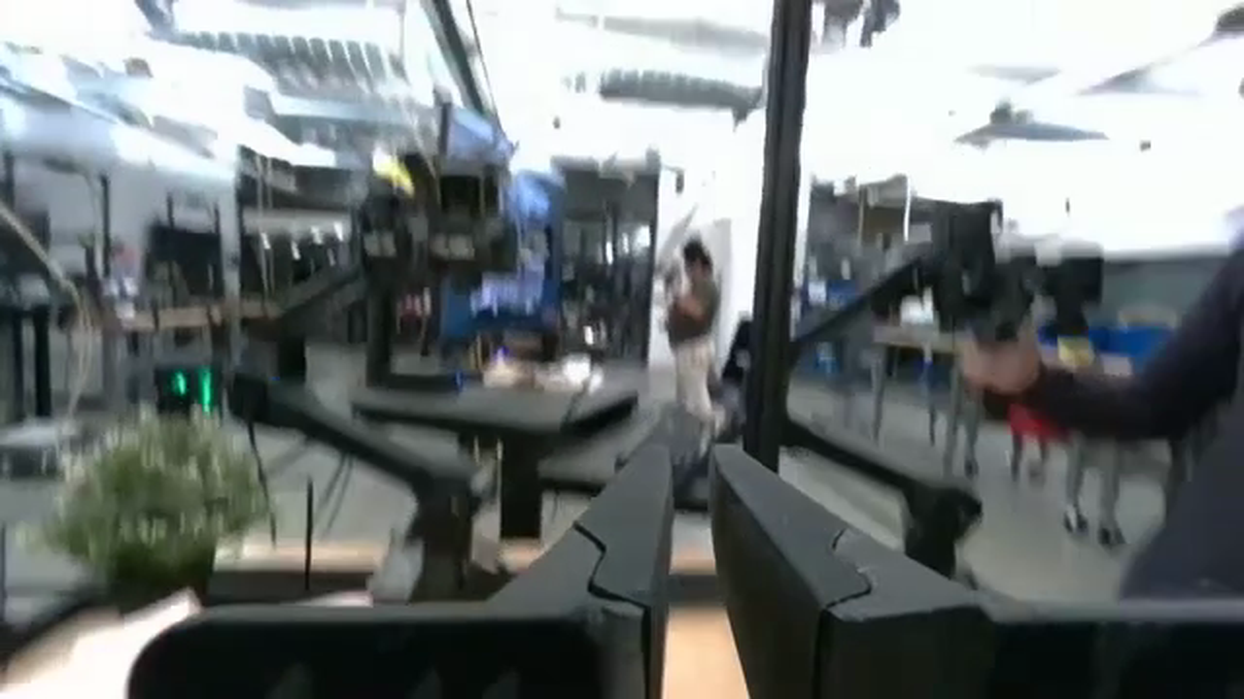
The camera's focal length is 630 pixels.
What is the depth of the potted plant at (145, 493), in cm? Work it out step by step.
Real span ≈ 14.5 cm
Opposite edges: (90, 445), (215, 554)
Span in the image = sqrt((215 - 90)^2 + (554 - 445)^2) = 166 px
Depth = focal length * real span / span in the image = 630 * 14.5 / 166 = 55.0 cm
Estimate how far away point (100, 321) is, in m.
3.90
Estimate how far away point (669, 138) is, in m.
4.90
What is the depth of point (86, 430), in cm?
384.4
